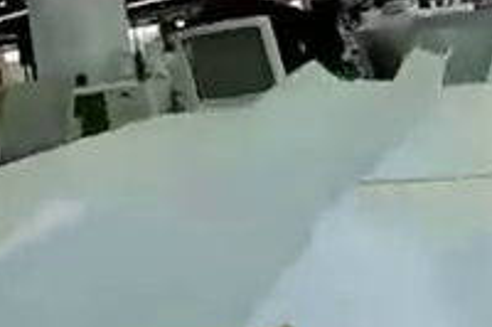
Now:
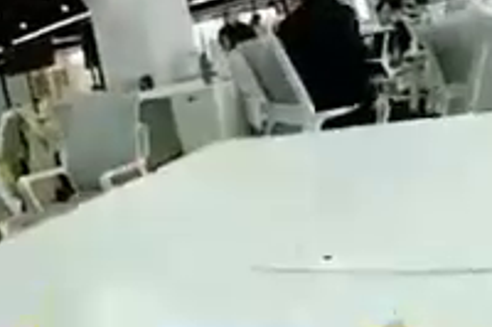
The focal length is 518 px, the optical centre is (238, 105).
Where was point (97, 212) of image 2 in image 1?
[40, 161]
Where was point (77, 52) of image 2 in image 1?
[12, 51]
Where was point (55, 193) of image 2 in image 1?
out of view
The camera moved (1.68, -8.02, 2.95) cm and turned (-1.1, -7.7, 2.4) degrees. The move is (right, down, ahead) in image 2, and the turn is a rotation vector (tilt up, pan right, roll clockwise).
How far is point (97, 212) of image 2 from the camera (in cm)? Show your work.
In image 1: (40, 161)
Lens distortion: too large to triangulate
Depth: about 77.7 cm
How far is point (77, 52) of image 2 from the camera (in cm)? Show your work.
In image 1: (12, 51)
Lens distortion: too large to triangulate
Depth: about 518.1 cm
